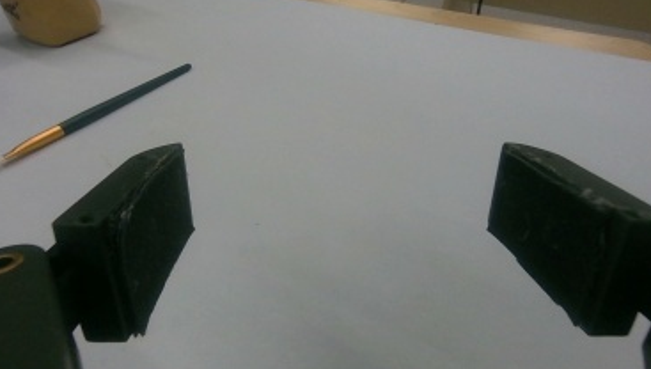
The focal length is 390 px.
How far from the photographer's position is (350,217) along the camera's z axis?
197mm

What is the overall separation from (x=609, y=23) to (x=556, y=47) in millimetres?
1256

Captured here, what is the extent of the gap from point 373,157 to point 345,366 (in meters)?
0.123

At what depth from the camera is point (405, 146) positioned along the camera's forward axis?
0.782 ft

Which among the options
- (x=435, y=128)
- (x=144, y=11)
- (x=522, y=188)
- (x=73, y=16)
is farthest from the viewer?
(x=144, y=11)

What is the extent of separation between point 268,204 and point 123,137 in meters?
0.117

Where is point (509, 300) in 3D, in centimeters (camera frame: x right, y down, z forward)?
(7.7, 4.8, 16.3)

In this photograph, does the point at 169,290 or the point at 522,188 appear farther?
the point at 169,290

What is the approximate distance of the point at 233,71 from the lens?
12.10 inches

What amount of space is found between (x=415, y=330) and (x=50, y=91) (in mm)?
308

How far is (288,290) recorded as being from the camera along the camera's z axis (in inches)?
6.58

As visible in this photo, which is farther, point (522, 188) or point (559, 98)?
point (559, 98)

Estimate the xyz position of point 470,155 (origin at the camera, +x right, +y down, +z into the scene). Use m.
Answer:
(0.086, -0.017, 0.231)

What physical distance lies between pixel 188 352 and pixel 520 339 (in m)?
0.128

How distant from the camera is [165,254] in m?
0.085

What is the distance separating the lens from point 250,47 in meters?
0.342

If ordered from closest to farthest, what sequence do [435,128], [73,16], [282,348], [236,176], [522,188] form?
[522,188]
[282,348]
[236,176]
[435,128]
[73,16]

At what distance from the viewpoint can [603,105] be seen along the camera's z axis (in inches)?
10.58

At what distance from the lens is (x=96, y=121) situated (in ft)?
0.847

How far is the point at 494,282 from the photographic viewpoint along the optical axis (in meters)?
0.169

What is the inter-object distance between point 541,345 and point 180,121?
23.5cm

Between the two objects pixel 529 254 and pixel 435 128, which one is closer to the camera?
pixel 529 254

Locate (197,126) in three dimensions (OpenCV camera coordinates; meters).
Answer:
(-0.085, -0.038, 0.253)
